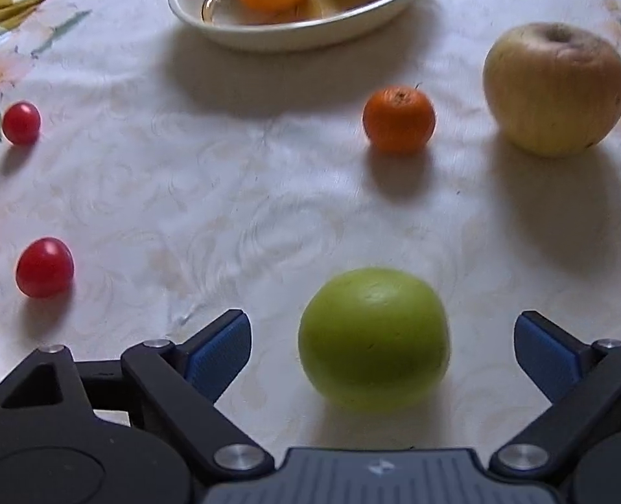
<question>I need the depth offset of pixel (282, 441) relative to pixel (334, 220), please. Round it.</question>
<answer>about -0.05 m</answer>
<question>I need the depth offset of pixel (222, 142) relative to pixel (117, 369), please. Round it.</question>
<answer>about 0.17 m</answer>
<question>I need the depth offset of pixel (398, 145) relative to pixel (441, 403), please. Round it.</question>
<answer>about 0.05 m</answer>
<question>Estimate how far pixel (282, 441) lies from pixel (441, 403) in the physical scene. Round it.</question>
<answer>about 0.06 m</answer>
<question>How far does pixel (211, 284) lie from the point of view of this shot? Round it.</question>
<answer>about 0.21 m</answer>
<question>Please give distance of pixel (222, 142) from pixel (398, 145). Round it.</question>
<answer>about 0.10 m</answer>
